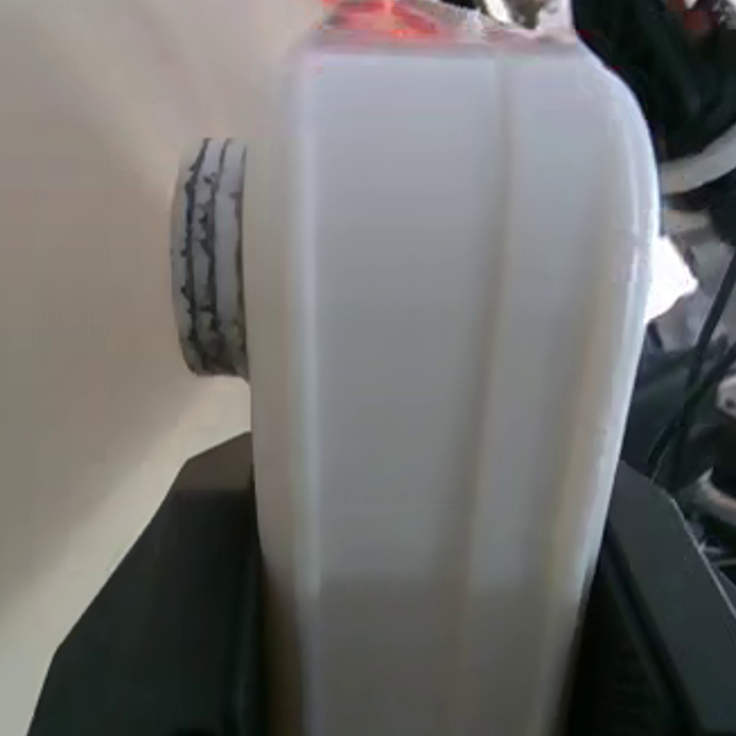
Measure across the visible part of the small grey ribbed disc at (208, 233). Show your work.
Physical size ≈ 1.8 cm
Edge pixels: (207, 138), (210, 375)
Apparent size = √((210 - 207)² + (375 - 138)²) = 237 px
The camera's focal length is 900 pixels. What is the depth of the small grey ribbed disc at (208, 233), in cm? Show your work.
Depth = focal length · physical size / apparent size = 900 · 1.8 / 237 = 6.8 cm
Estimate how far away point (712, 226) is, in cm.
34.5
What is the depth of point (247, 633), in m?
0.059
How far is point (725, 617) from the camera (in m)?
0.060
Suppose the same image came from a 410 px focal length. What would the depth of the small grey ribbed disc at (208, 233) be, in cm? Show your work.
Depth = focal length · physical size / apparent size = 410 · 1.8 / 237 = 3.1 cm
